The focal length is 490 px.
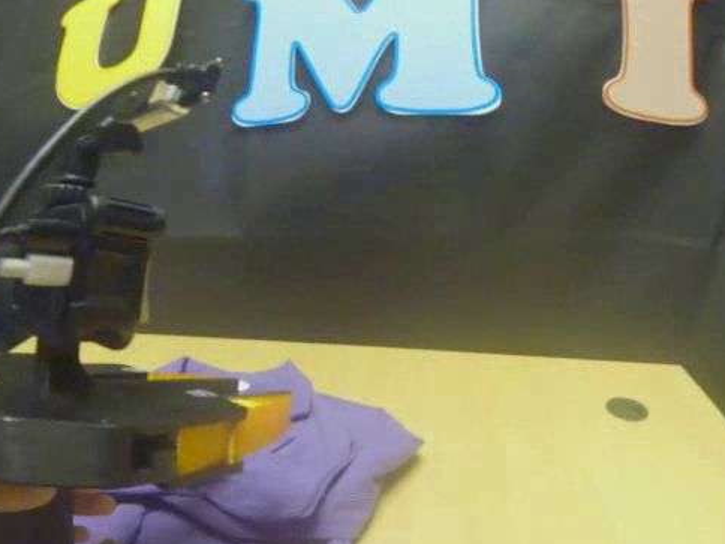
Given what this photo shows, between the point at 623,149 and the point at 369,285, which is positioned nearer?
the point at 623,149

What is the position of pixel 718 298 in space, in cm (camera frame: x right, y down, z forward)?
(50.1, 1.5, 55.1)

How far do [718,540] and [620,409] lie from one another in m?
0.236

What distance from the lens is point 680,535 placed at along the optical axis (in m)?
0.269

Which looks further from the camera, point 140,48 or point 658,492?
point 140,48

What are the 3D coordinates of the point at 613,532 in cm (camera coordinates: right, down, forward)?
(19.9, 22.6, 28.9)

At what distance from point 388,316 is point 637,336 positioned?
364mm

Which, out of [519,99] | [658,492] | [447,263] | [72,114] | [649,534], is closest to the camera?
[649,534]

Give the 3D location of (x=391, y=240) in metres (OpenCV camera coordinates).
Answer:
(0.037, -0.047, 0.625)

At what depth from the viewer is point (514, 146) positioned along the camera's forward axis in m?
0.551

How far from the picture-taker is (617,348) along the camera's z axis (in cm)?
61.9

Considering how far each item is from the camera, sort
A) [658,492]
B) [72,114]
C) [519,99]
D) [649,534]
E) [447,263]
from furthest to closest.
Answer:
[72,114]
[447,263]
[519,99]
[658,492]
[649,534]

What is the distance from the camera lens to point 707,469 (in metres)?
0.348

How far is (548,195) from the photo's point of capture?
56.7cm

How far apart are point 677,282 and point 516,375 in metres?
0.283

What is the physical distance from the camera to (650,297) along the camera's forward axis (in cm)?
58.7

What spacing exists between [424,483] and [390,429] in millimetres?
72

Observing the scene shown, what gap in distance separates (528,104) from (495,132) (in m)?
0.059

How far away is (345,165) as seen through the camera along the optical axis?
60.5 centimetres

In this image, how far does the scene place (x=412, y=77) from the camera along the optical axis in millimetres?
546

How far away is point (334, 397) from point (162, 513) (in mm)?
249

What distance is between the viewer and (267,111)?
0.612 metres

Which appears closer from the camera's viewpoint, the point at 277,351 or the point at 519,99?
the point at 519,99
